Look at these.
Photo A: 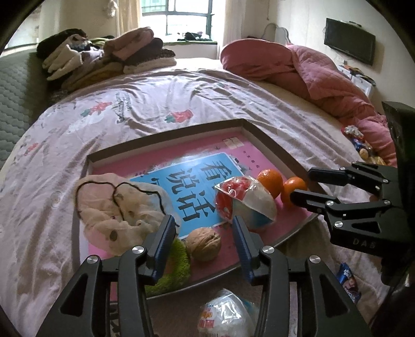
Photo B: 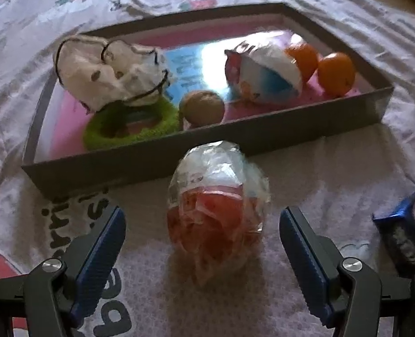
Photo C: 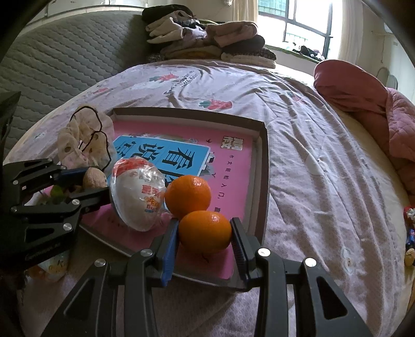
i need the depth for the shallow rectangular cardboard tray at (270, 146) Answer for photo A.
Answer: 252 millimetres.
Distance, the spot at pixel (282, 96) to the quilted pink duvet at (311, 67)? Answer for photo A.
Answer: 265 millimetres.
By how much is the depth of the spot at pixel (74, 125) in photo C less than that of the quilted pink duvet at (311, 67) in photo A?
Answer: 353 millimetres.
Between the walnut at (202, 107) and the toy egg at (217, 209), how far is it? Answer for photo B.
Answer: 93 millimetres.
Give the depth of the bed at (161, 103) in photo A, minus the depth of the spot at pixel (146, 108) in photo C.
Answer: 137 millimetres.
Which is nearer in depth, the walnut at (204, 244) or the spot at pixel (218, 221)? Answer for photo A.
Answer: The walnut at (204, 244).
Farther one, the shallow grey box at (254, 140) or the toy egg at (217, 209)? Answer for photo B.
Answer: The shallow grey box.
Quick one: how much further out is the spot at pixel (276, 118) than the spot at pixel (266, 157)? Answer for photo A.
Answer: 112 millimetres.
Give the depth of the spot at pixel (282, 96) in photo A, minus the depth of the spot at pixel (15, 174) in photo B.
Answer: 331 millimetres.
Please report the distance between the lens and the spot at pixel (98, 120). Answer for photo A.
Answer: 336 millimetres.
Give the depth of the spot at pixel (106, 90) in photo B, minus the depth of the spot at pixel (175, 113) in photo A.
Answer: -189 millimetres.
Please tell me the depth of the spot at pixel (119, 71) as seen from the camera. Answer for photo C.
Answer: 757 millimetres.
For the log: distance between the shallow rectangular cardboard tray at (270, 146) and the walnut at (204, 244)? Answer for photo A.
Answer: 200 millimetres.
